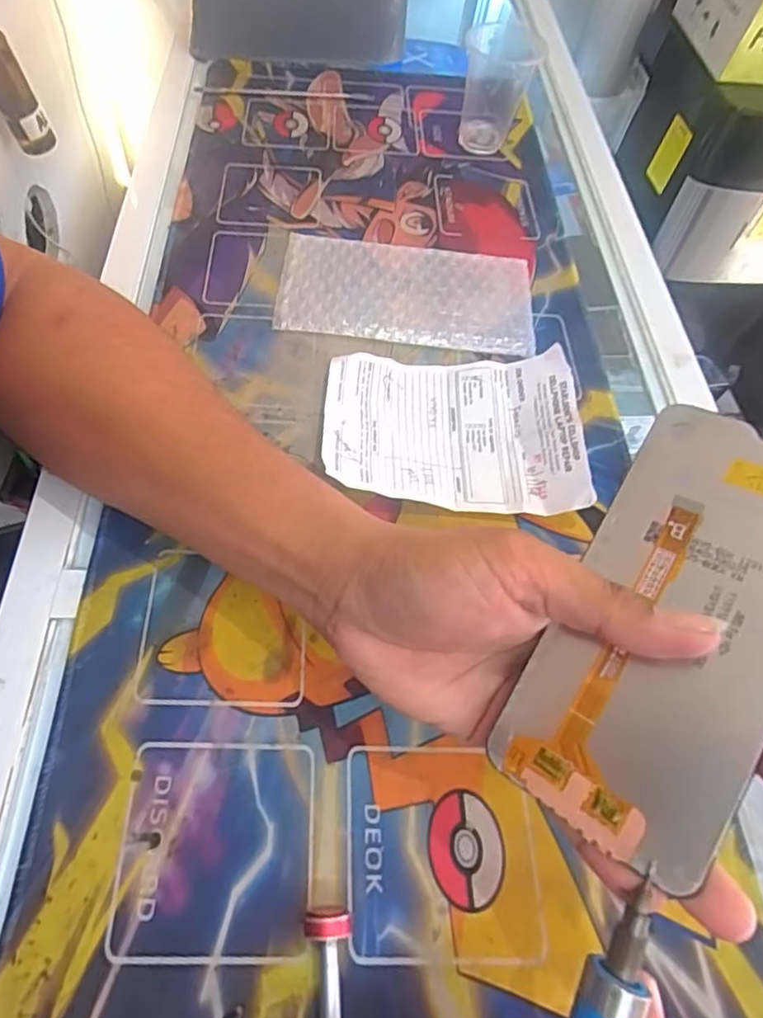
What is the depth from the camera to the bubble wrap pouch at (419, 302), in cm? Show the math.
Edge pixels: (278, 284), (533, 314)
True size across the line of sight ~ 17.6 cm
Size in pixels = sqrt((533 - 278)**2 + (314 - 284)**2) = 257 px
Focal length ~ 620 px
Depth = focal length * true size / size in pixels = 620 * 17.6 / 257 = 42.5 cm
